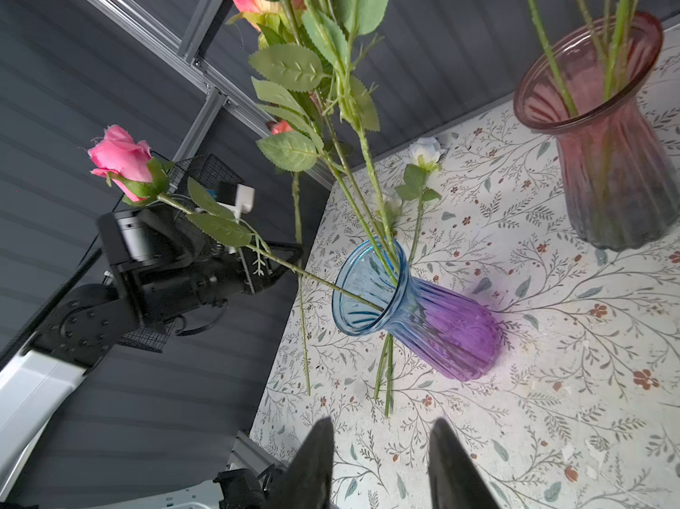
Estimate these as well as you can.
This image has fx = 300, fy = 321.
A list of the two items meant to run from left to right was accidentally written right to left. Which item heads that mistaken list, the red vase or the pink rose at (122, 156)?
the red vase

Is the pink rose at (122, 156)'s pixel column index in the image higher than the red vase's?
no

